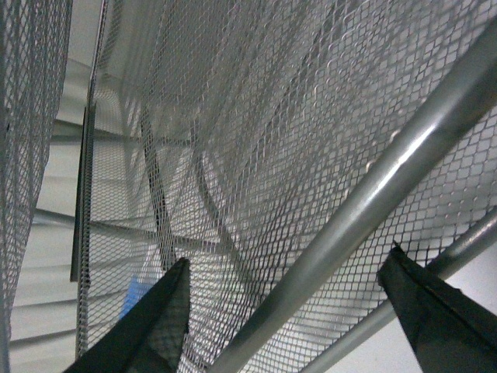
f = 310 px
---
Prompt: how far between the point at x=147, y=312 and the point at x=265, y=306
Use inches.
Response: It's about 1.5 in.

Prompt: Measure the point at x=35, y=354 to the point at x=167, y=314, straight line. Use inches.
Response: It comes to 30.3 in.

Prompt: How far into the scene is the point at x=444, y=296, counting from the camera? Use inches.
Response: 3.0 in or so.

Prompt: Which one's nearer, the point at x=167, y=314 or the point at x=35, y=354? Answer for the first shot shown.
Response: That would be the point at x=167, y=314.

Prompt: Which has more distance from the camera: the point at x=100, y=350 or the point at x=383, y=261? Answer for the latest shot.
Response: Probably the point at x=383, y=261.

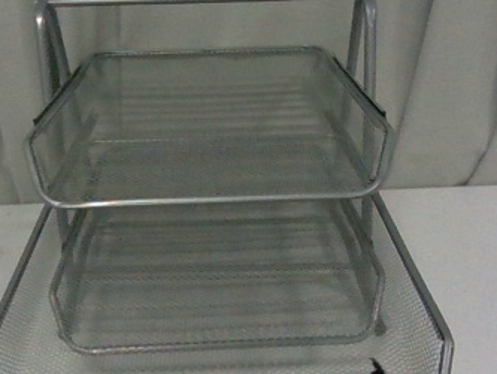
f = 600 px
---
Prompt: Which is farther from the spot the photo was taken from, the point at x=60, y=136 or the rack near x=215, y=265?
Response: The rack near x=215, y=265, it's more distant.

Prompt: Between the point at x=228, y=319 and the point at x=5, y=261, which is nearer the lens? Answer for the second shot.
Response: The point at x=228, y=319 is in front.

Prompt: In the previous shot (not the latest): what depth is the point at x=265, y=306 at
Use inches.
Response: It's roughly 3.8 in from the lens.

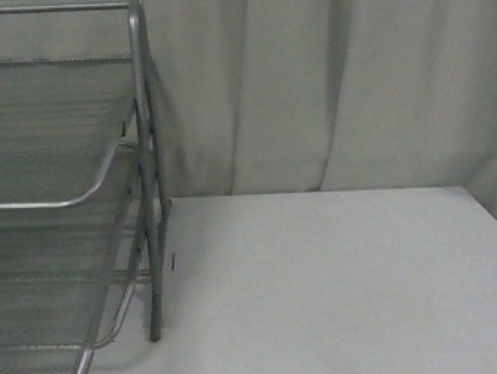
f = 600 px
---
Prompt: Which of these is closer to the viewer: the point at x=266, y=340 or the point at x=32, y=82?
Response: The point at x=266, y=340, it seems.

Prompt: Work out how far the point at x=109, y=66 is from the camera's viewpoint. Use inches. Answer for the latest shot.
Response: The depth is 26.3 in.

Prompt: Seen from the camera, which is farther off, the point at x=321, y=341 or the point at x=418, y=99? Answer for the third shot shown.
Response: Farther: the point at x=418, y=99

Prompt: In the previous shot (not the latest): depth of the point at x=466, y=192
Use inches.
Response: Close to 30.8 in.

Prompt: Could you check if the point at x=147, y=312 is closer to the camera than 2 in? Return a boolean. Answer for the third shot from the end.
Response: false

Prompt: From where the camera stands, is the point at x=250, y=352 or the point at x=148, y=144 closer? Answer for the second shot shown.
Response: The closer one is the point at x=250, y=352.

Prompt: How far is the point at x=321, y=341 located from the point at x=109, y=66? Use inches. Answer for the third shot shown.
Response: Looks like 14.9 in.

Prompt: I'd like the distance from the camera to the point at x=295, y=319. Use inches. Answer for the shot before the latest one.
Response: Depth: 21.1 in.

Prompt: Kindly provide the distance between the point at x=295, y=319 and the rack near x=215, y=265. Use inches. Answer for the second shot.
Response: Around 4.6 in.

